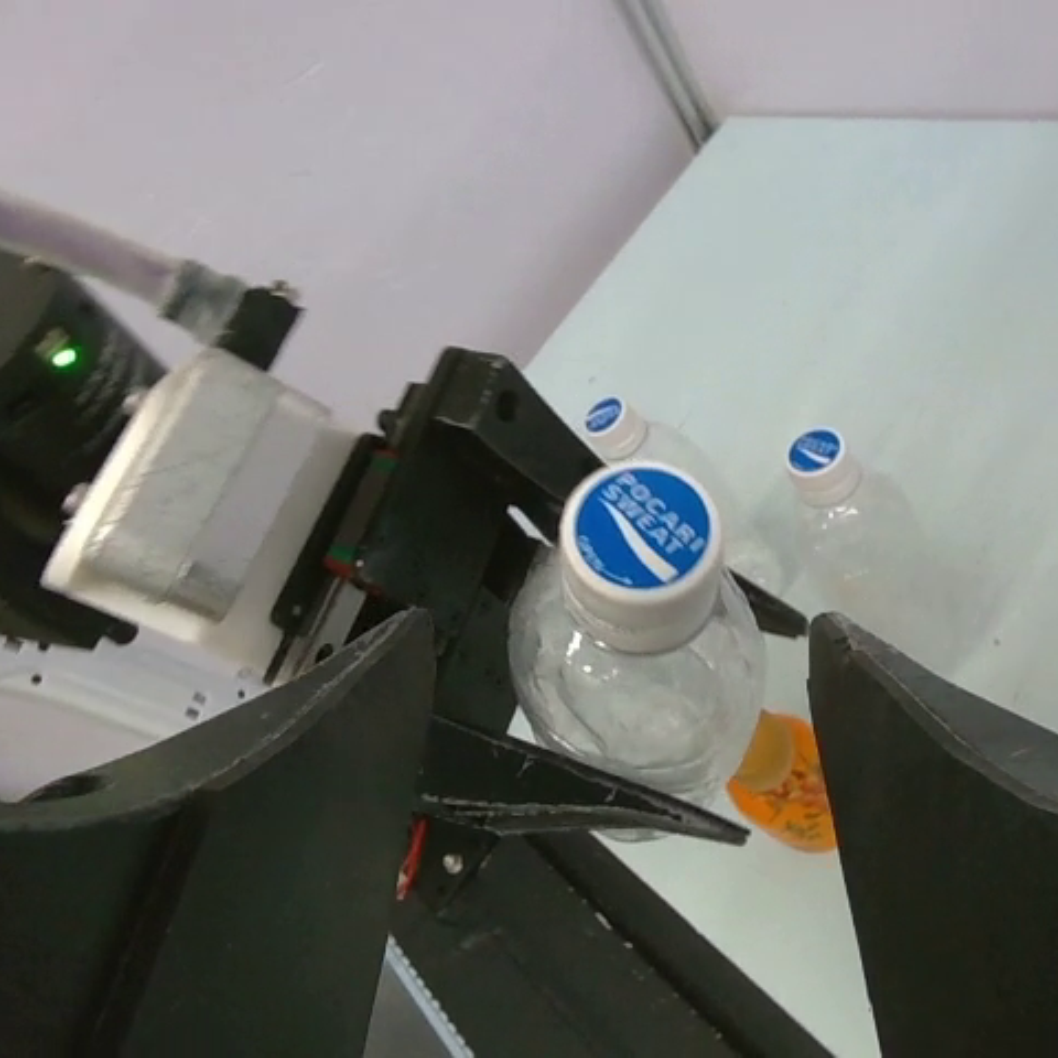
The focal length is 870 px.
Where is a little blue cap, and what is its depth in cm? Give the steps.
Location: (618, 430)
Edges: (591, 406), (635, 450)
Size in pixels = √((635 - 591)² + (450 - 406)²) = 62 px
Actual size ≈ 3.5 cm
Distance = focal length · actual size / size in pixels = 870 · 3.5 / 62 = 49.1 cm
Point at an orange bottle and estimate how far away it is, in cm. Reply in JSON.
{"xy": [779, 783], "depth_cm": 44.4}
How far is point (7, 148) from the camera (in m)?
0.631
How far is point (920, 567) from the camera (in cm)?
45.6
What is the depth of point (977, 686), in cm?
51.4
